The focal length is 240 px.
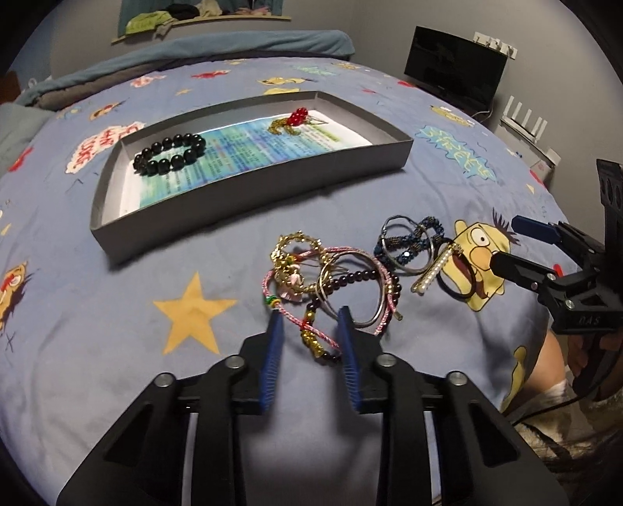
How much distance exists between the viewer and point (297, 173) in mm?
169

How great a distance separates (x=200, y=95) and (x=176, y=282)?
453 millimetres

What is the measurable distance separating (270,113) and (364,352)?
0.329m

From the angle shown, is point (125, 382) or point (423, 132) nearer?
point (125, 382)

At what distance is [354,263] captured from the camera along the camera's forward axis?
0.160m

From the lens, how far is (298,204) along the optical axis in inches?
7.24

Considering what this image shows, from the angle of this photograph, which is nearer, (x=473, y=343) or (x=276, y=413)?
(x=276, y=413)

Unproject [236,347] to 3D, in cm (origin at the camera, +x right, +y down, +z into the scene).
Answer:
(-4.1, 4.9, 12.1)

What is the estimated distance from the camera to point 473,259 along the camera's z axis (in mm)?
183

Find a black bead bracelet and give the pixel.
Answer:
(169, 153)

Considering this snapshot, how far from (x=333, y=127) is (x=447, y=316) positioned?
0.266 meters

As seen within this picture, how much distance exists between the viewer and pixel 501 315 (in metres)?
0.160

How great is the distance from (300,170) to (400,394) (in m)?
0.155

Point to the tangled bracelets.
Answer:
[327,280]

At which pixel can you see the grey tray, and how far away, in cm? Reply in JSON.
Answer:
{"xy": [249, 194], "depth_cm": 16.1}

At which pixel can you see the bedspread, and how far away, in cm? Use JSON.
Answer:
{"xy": [116, 311], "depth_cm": 11.4}

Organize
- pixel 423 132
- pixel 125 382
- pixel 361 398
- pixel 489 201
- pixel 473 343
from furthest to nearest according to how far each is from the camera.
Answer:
pixel 423 132
pixel 489 201
pixel 473 343
pixel 125 382
pixel 361 398

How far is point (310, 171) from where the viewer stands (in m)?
0.175

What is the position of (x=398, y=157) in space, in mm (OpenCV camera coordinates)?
(90, -103, 219)

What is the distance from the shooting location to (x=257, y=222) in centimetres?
16.8

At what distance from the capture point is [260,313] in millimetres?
134
